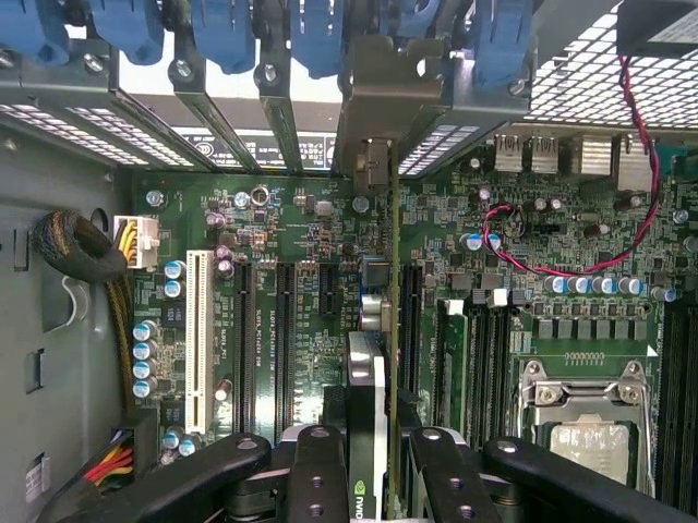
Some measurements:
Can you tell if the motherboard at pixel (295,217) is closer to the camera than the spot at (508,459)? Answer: no
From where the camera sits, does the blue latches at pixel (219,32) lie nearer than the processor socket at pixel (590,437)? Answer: yes
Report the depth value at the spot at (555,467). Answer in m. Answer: around 0.088m
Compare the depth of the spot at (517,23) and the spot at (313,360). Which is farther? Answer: the spot at (313,360)
